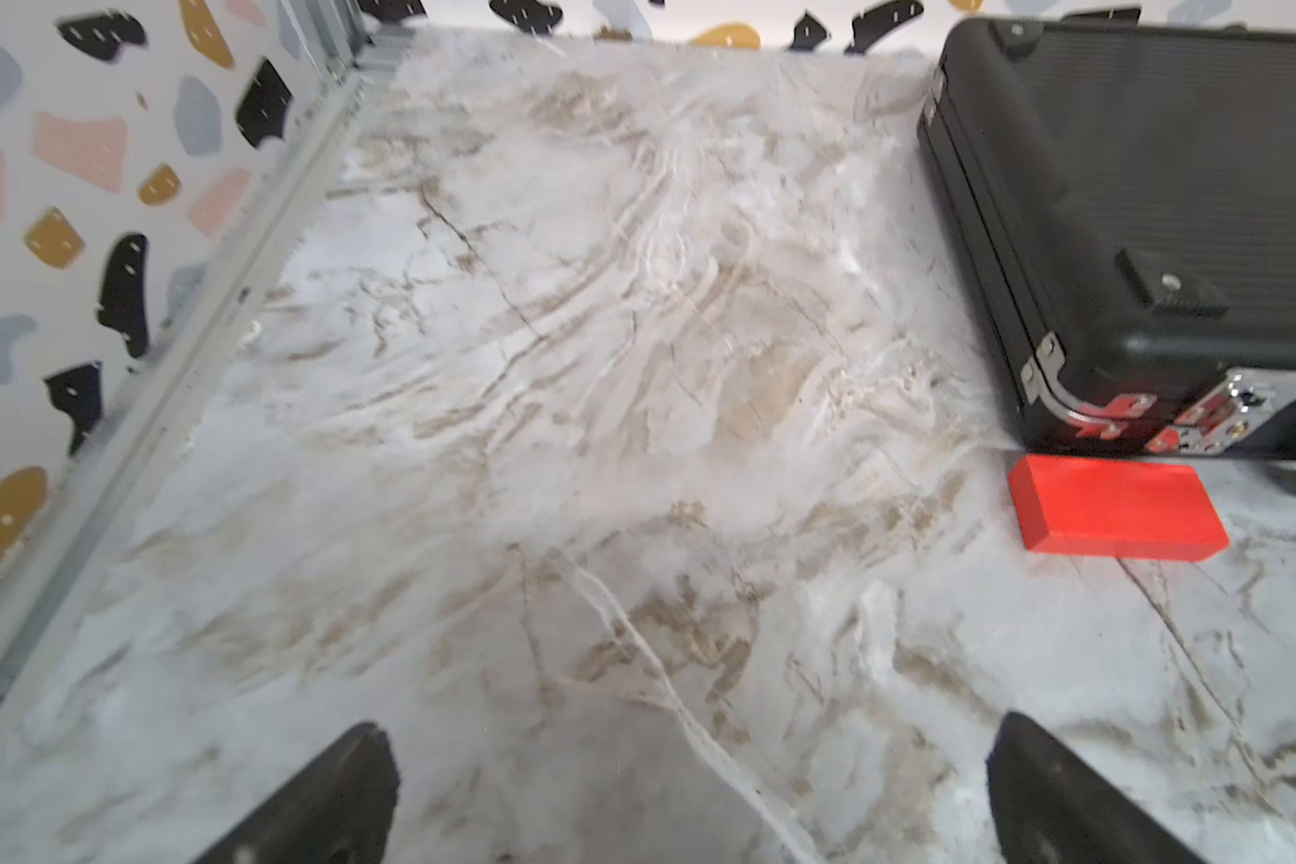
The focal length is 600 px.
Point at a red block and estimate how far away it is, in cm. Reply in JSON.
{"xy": [1105, 508], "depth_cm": 20.2}
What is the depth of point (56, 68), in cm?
25.4
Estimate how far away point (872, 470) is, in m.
0.22
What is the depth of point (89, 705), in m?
0.17
